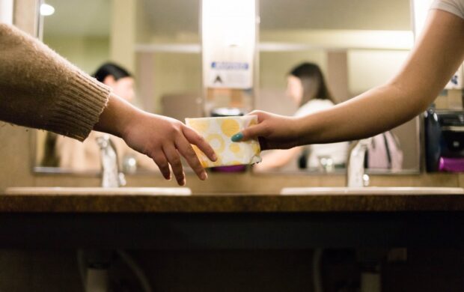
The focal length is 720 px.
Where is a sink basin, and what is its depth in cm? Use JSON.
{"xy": [99, 190], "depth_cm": 165.9}
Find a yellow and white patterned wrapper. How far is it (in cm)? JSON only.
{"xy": [224, 141], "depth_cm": 115.2}
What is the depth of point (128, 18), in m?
2.066
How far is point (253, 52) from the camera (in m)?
2.030
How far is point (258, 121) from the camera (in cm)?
121.6
